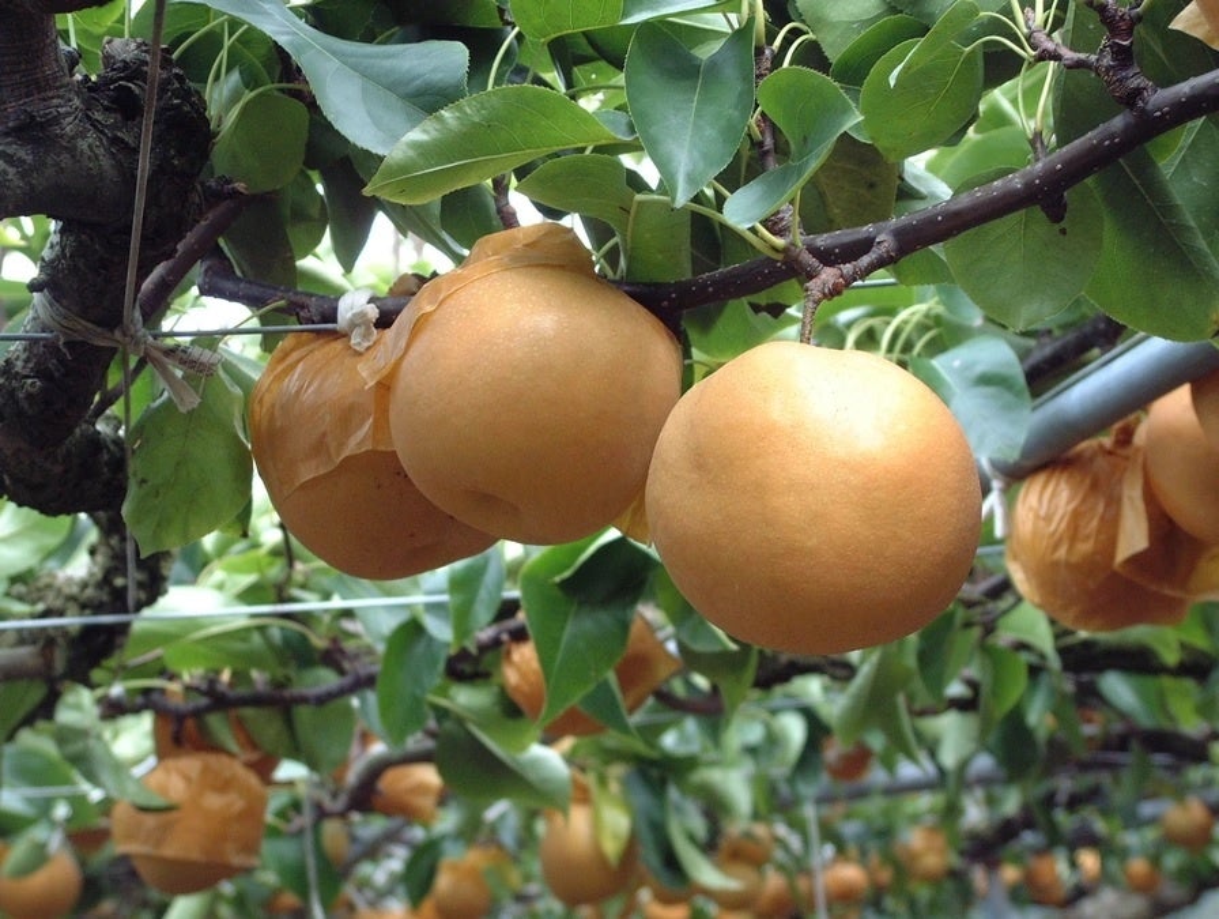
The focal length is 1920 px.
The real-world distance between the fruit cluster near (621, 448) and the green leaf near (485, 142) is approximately 10.3cm.
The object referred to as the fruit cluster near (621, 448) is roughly 22.0cm long.
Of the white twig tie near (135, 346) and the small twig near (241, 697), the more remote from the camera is the small twig.
